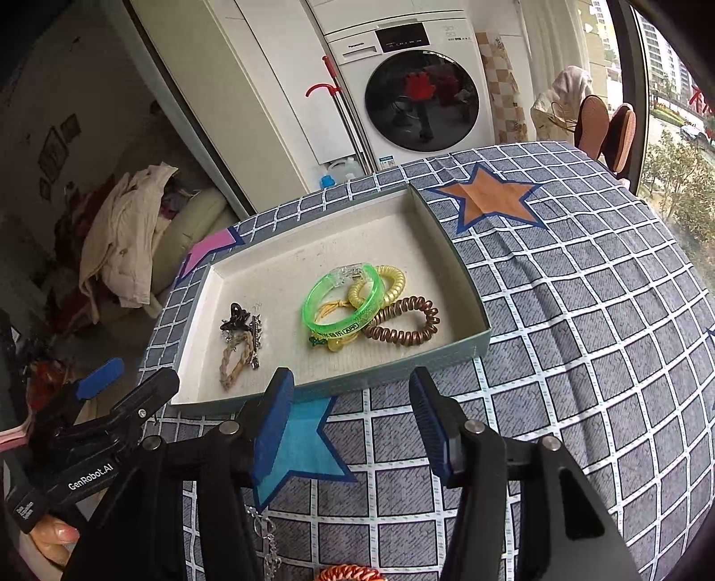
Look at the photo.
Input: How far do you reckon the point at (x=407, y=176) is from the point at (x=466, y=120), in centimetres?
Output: 94.5 cm
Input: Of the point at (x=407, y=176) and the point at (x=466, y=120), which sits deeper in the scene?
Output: the point at (x=466, y=120)
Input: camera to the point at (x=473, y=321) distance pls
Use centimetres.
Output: 18.8 cm
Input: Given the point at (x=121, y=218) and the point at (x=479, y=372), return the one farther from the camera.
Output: the point at (x=121, y=218)
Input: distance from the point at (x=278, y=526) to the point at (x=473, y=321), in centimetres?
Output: 21.5 cm
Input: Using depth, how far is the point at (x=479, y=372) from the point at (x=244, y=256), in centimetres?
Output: 30.9 cm
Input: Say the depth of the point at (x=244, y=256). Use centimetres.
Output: 34.6 cm
